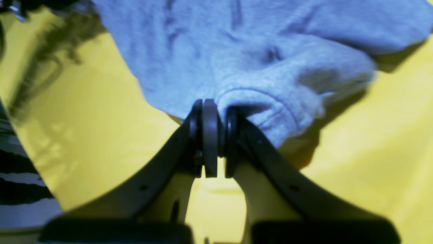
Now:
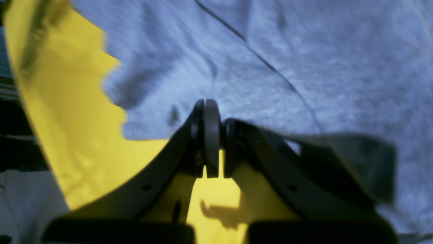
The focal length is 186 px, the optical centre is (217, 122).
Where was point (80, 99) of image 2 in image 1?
[59, 81]
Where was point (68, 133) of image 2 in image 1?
[46, 109]
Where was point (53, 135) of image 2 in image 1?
[31, 116]
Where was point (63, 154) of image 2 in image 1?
[41, 127]
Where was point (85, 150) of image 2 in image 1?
[63, 116]
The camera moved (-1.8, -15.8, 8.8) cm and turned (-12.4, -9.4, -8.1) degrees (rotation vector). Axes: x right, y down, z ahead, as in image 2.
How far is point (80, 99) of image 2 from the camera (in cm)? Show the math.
In image 1: (59, 81)
Lens distortion: small
With the camera's turn undone = (59, 81) rotated by (12.4, 9.4, 8.1) degrees = (105, 24)
Parallax in y = 24 - 99 = -75 px
Pixels from centre = 24 - 122 = -98 px
Depth = (focal length * move down - pixels from centre * move ahead) / parallax = (186 * (-15.8) - (-98) * 8.8) / (-75) = (-2938.8 - (-862.4)) / (-75) = -2076.4 / (-75) = 27.7 cm
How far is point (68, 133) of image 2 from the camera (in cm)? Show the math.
In image 1: (46, 109)
Lens distortion: small
With the camera's turn undone = (46, 109) rotated by (12.4, 9.4, 8.1) degrees = (94, 51)
Parallax in y = 51 - 133 = -82 px
Pixels from centre = 51 - 122 = -71 px
Depth = (focal length * move down - pixels from centre * move ahead) / parallax = (186 * (-15.8) - (-71) * 8.8) / (-82) = (-2938.8 - (-624.8)) / (-82) = -2314 / (-82) = 28.2 cm
